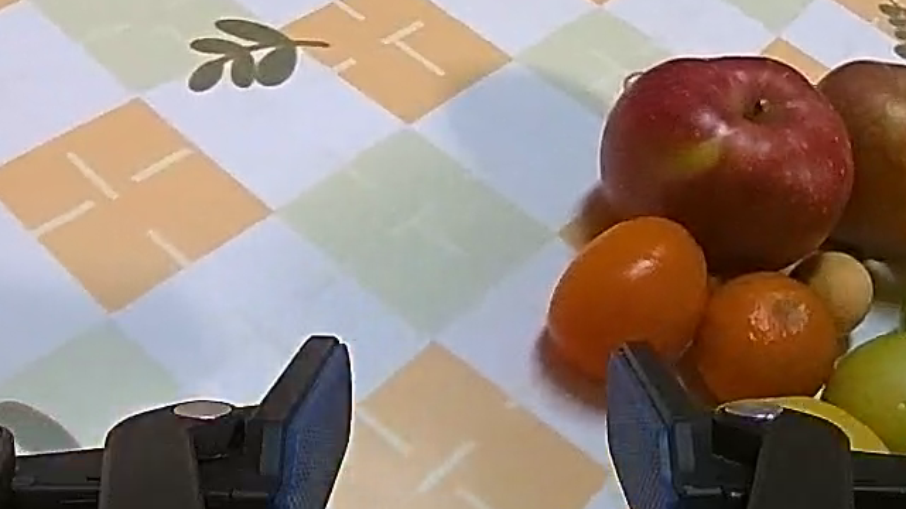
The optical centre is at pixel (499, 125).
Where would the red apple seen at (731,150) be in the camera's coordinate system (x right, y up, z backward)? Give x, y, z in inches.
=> [2.6, -0.4, -10.5]
